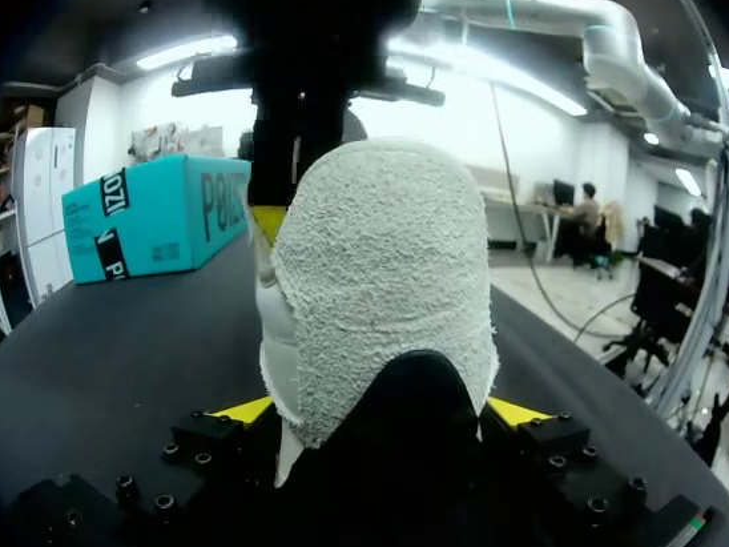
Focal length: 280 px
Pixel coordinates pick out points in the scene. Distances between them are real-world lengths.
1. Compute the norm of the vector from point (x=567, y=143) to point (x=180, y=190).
509cm.
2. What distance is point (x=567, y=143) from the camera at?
335cm.
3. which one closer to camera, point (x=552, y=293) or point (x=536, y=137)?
Point (x=552, y=293).
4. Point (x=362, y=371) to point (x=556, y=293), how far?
288cm.
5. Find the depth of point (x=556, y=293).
226cm.
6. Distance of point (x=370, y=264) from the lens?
6cm.
